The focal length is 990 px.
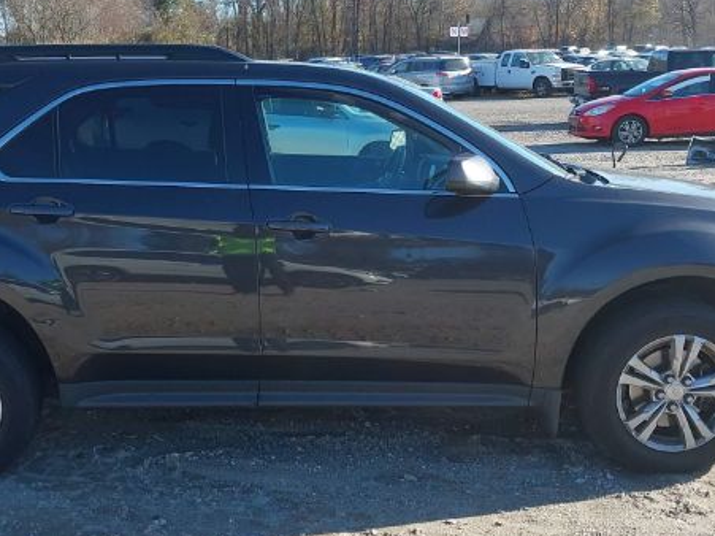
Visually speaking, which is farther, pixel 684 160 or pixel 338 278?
pixel 684 160

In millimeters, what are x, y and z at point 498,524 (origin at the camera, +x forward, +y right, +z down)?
(4170, 571, 1047)

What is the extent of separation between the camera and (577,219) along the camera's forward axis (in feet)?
14.8

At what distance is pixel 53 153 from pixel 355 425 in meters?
2.06

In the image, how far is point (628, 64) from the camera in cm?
3095

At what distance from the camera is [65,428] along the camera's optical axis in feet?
16.7

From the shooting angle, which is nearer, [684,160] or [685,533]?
[685,533]

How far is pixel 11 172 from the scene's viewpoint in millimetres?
4351

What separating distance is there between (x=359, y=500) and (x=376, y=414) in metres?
1.05

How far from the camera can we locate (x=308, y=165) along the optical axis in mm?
4503

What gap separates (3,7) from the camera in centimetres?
5575

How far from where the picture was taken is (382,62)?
53.0 metres

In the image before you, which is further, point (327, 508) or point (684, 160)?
point (684, 160)

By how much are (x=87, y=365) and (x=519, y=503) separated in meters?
1.98

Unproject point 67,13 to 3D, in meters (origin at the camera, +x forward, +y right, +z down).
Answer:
(49.28, -14.75, -12.97)

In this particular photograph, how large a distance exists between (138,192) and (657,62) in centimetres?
2494

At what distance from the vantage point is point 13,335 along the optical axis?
4.43 meters

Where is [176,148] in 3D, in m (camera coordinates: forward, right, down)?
(4.46, -0.82, -0.55)

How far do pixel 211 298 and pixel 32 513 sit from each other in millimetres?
1183

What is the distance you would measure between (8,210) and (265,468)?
1.66m

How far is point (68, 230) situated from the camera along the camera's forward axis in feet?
14.1
